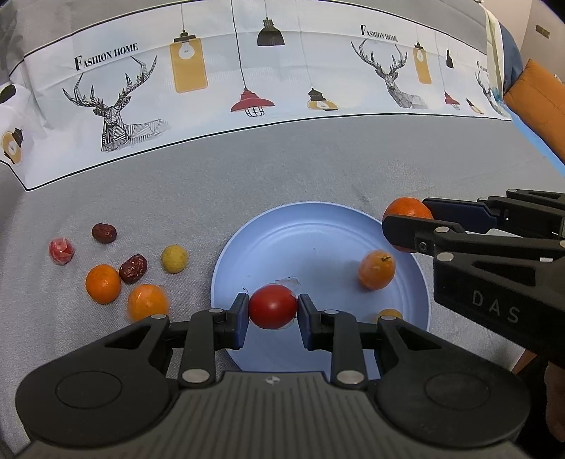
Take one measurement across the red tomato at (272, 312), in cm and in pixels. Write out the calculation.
Physical size ~ 2.6 cm
Edges: (272, 284), (272, 329)
Apparent size = 329 - 284 = 45 px
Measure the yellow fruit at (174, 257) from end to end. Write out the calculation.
Physical size ~ 2.9 cm
Edges: (174, 244), (174, 274)
Apparent size = 274 - 244 = 30 px
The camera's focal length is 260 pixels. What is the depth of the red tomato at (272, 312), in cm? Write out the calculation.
Distance from the camera = focal length * physical size / apparent size = 260 * 2.6 / 45 = 15.0 cm
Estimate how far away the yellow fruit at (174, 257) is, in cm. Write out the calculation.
Distance from the camera = focal length * physical size / apparent size = 260 * 2.9 / 30 = 25.1 cm
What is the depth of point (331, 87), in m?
0.484
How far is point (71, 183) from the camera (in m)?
0.306
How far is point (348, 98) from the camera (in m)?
0.487
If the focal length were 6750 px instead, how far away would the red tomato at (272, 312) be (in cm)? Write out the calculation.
Distance from the camera = focal length * physical size / apparent size = 6750 * 2.6 / 45 = 390.0 cm
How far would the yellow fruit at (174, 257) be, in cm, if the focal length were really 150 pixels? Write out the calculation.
Distance from the camera = focal length * physical size / apparent size = 150 * 2.9 / 30 = 14.5 cm
